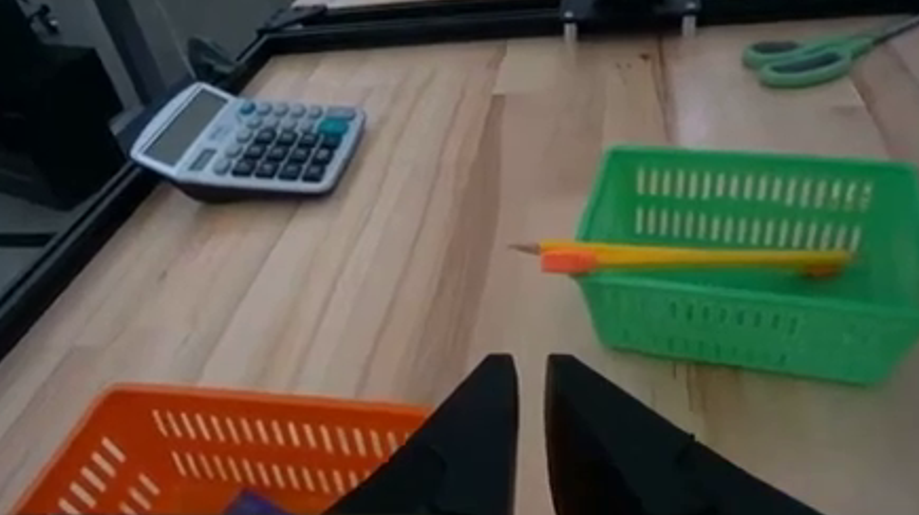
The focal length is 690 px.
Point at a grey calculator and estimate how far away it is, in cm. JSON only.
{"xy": [235, 148], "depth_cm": 50.9}
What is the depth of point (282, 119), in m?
0.545
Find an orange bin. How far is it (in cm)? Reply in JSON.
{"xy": [170, 446], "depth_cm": 29.3}
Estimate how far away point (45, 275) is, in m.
0.430
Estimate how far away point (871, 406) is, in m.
0.295
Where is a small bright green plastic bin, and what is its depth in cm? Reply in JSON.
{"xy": [765, 319], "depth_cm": 28.0}
